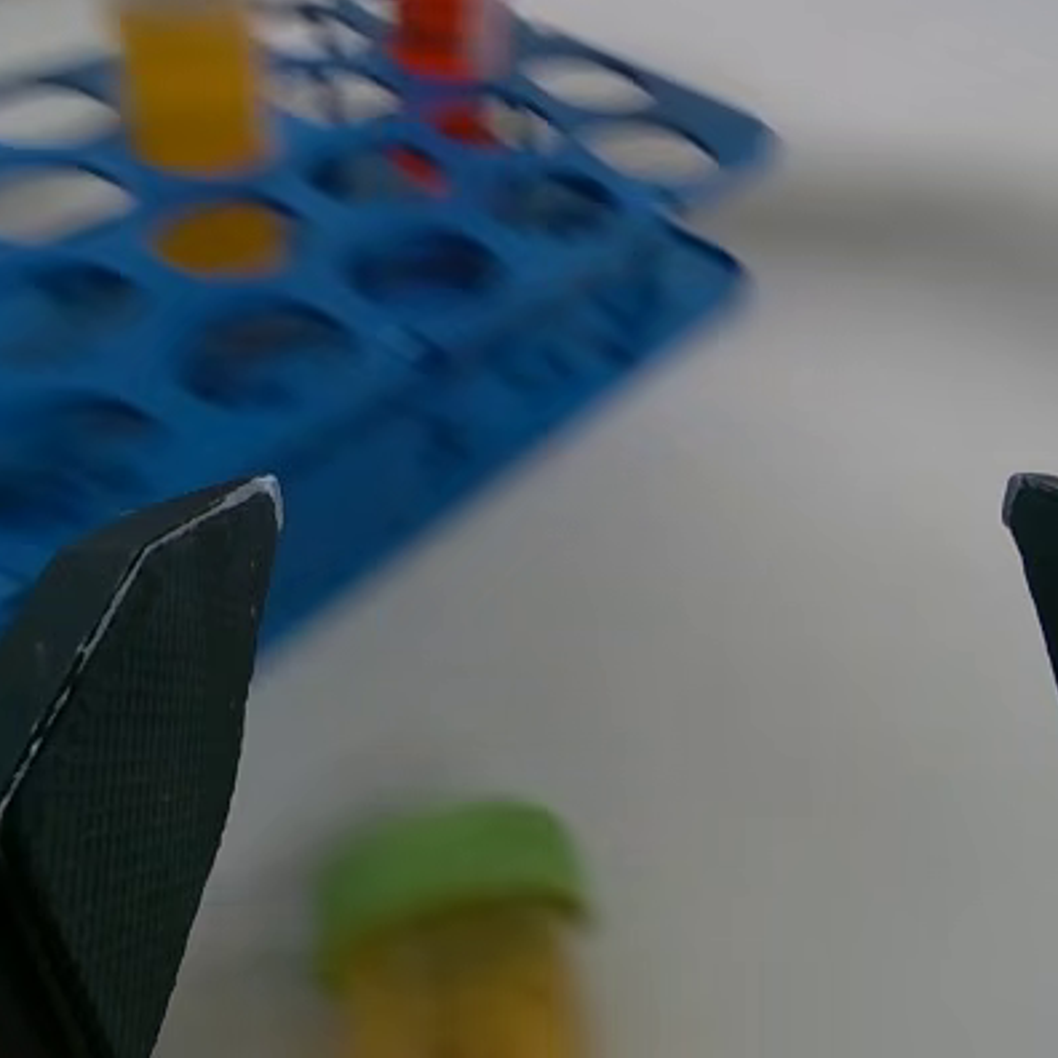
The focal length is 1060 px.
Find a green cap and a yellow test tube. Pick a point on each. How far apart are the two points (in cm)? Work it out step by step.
Green cap: at (415, 869), depth ≈ 13.2 cm
Yellow test tube: at (450, 909), depth ≈ 13.2 cm
Gap across the image ≈ 0.7 cm
Depth gap = 13.2 - 13.2 = 0.0 cm
Straight-line distance = √(gap across the image² + depth gap²) = √(0.7² + 0.0²) = 0.7 cm
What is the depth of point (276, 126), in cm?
22.9
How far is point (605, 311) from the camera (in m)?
0.249
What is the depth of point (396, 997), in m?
0.127
